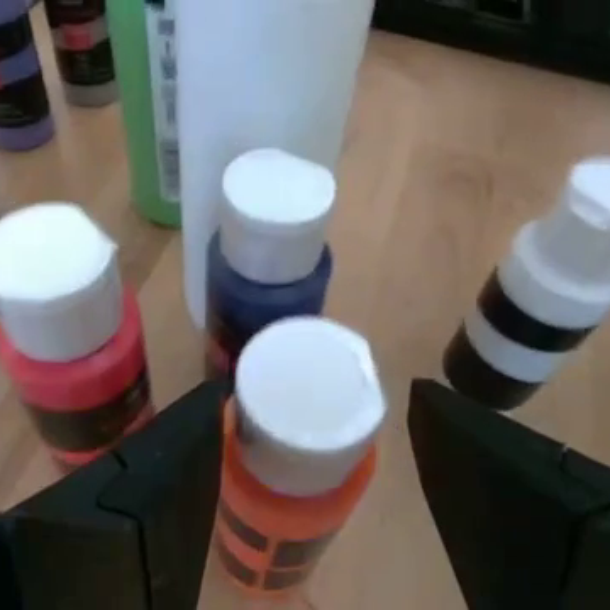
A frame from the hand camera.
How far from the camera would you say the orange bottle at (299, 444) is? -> ~8.9 cm
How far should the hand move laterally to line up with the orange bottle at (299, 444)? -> 0.4 cm left
